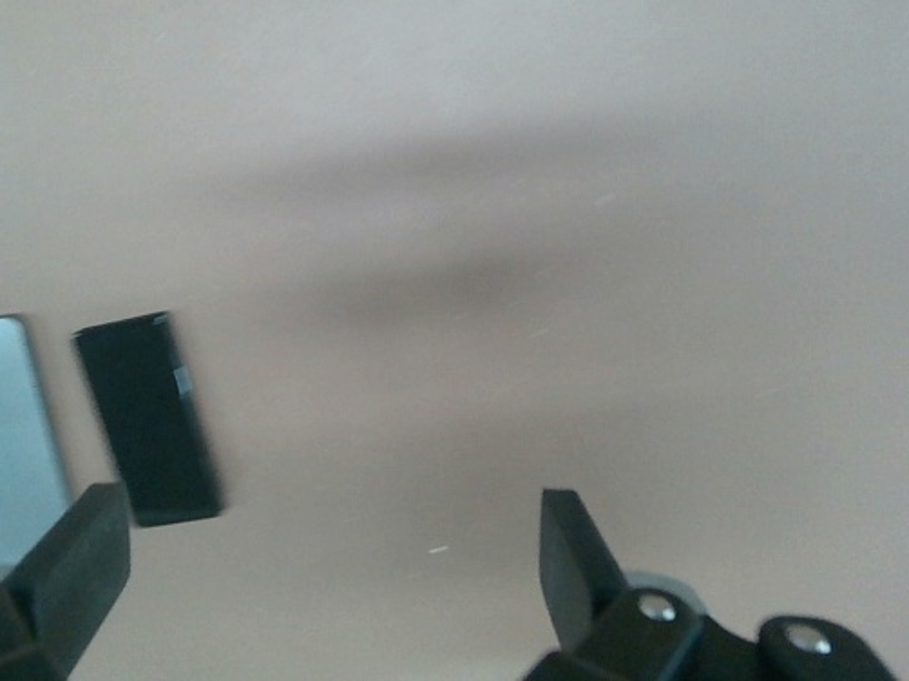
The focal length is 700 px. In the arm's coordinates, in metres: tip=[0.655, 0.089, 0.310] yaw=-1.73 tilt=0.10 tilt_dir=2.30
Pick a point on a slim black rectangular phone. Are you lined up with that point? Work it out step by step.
Slim black rectangular phone: at (149, 417)
Going straight down, the gripper lands at: (398, 246)
Error right in the picture ≈ -0.180 m
Error up in the picture ≈ -0.126 m
Picture right, in the arm's axes = (cos(yaw), sin(yaw)) = (cos(-1.73), sin(-1.73)) = (-0.159, -0.987)
Picture up, in the arm's axes = (-sin(yaw), cos(yaw)) = (0.987, -0.159)
Move = error right × picture right + error up × picture up = -0.180 × (-0.159, -0.987) + (-0.126) × (0.987, -0.159) = (-0.096, 0.198) m
New position = tip + move = (0.655, 0.089) + (-0.096, 0.198) = (0.559, 0.287) m
Distance to move = √((-0.096)² + 0.198²) = 0.220 m
Lined up (within 0.02 m)? 0.220 ≥ 0.02, so no
